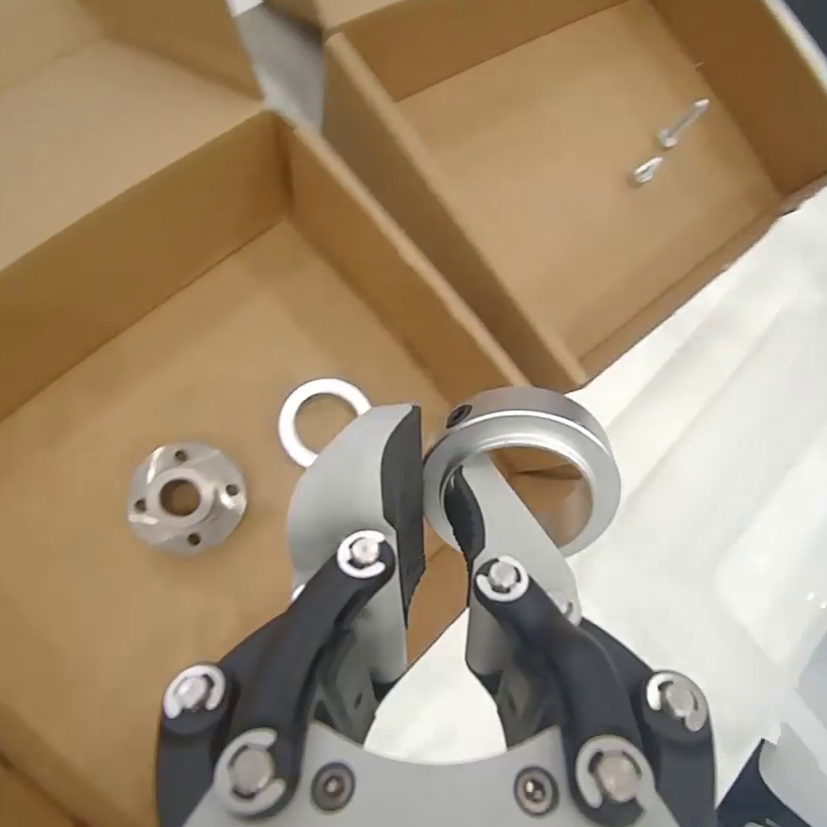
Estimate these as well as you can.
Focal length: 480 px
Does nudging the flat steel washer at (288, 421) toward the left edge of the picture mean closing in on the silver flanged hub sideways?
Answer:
yes
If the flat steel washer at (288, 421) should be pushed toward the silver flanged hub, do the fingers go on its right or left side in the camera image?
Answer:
right
